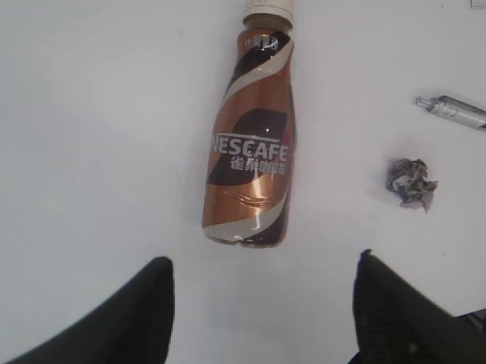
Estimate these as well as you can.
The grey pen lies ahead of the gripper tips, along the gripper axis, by 20 centimeters.
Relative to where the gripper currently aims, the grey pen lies 14 centimeters right and 2 centimeters up.
